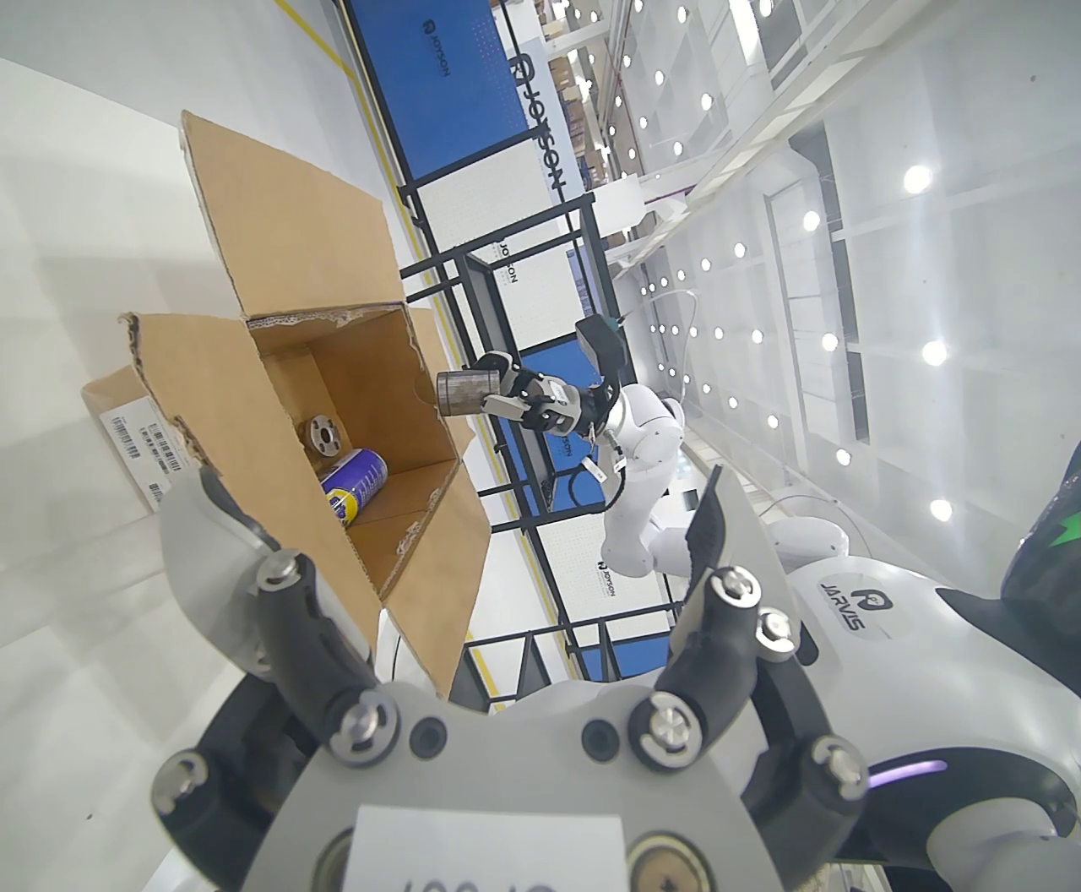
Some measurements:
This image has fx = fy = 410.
The white label at <148, 444> is the target; the vertical direction the box at <332, 270> needs to travel in the image is down.
the on-screen vertical direction for getting the can at <355, 481> to the box at <332, 270> is up
toward the white label at <148, 444>, the camera-relative depth direction for the cylinder at <459, 391>: closer
direction to move the cylinder at <459, 391> to reach the white label at <148, 444>, left or right: left
The horizontal direction the box at <332, 270> must move in the image to reach the white label at <148, 444> is left.
In terms of distance from the viewer, the white label at <148, 444> is, compared with the can at <355, 481>, closer.
